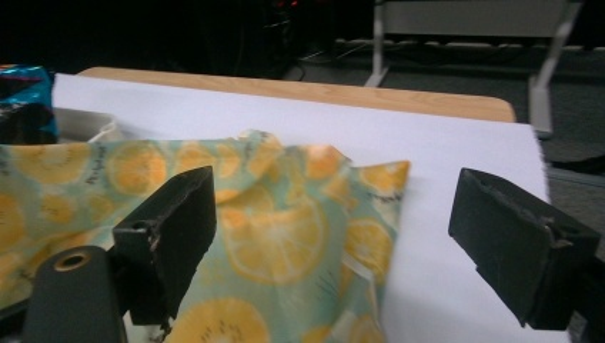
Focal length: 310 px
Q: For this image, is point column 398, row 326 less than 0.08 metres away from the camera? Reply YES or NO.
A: NO
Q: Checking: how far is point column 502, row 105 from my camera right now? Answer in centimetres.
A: Its depth is about 37.9 centimetres.
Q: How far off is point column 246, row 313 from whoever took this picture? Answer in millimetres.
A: Looks like 145 millimetres.
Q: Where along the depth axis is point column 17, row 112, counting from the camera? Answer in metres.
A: 0.302 metres or so.
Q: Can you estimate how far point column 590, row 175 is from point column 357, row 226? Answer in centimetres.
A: That's roughly 129.2 centimetres.
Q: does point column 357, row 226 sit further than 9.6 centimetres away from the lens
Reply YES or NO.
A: YES
